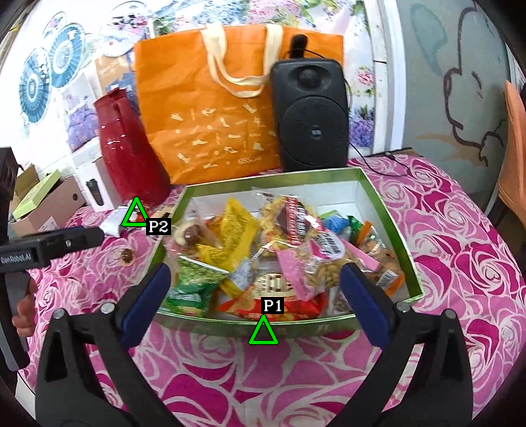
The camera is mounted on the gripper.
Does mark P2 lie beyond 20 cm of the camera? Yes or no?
Yes
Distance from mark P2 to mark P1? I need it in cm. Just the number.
34
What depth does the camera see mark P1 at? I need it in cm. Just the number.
15
